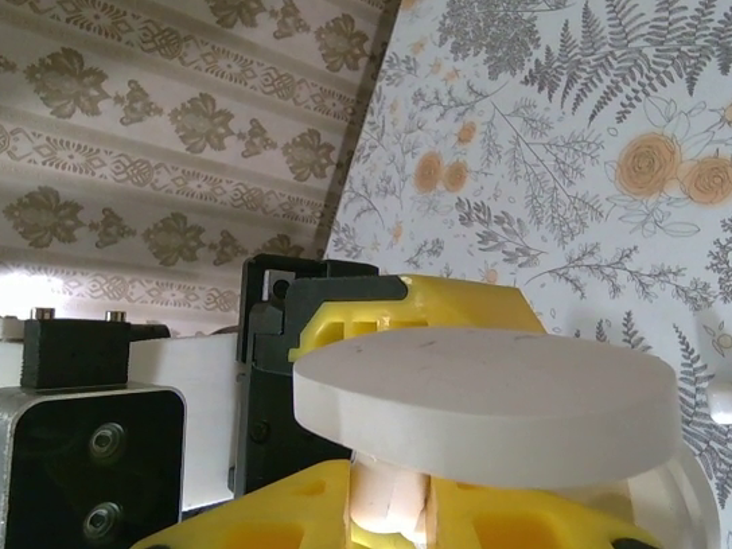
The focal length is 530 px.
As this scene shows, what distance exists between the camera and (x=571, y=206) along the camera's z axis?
1.194ft

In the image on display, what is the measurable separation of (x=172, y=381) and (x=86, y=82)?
0.501 m

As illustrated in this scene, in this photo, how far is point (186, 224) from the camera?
2.108 feet

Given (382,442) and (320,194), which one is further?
(320,194)

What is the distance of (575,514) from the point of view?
0.067 m

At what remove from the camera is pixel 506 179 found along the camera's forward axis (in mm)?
418

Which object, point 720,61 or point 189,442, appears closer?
point 189,442

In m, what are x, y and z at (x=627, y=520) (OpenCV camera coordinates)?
(0.038, 0.036, 0.074)

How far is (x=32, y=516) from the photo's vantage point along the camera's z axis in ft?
0.347

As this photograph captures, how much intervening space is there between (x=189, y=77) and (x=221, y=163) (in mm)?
100

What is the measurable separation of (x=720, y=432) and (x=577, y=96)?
9.38 inches

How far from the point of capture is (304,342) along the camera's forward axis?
13.3 cm

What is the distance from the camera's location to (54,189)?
0.563m

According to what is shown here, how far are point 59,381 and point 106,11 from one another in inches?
20.88

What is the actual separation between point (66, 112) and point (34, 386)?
0.518 m

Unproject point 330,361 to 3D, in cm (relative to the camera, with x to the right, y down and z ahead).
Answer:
(-0.5, 1.4, 8.2)

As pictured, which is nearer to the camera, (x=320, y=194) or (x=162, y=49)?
(x=162, y=49)

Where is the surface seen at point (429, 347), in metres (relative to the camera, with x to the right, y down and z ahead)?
(0.010, 0.011, 0.082)

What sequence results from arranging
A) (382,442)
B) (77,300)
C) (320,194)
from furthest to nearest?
(320,194) > (77,300) > (382,442)

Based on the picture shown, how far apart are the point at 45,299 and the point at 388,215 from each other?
0.397 metres

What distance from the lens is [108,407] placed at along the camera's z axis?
11.9 cm

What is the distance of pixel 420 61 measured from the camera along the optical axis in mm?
538

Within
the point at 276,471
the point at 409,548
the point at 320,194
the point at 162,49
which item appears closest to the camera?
the point at 409,548
